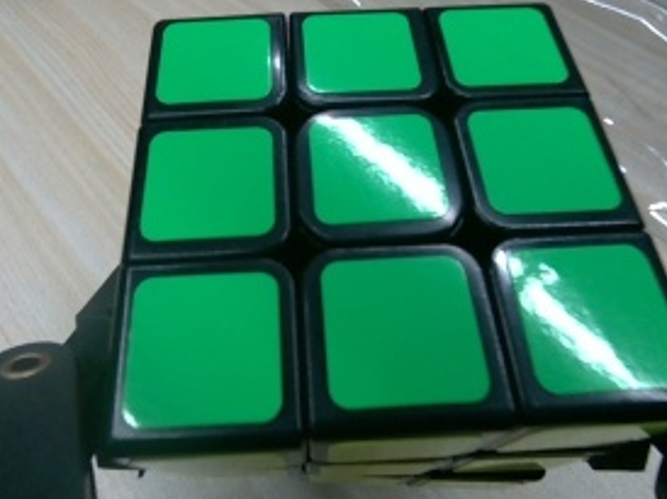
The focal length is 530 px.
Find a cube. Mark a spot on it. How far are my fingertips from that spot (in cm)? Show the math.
Where the fingertips would meet: at (347, 254), depth ≈ 11.2 cm
Cube: at (376, 178), depth ≈ 7.3 cm
Forward = object depth − fingertip depth = 7.3 − 11.2 = -3.9 cm
Right of the fingertips ≈ 0.1 cm
Down from the fingertips ≈ -1.3 cm
Straight-line distance = √(forward² + right² + down²) = √((-3.9)² + 0.1² + (-1.3)²) = 4.1 cm
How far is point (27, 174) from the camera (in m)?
0.18
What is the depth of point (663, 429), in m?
0.06
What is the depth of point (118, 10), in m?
0.23
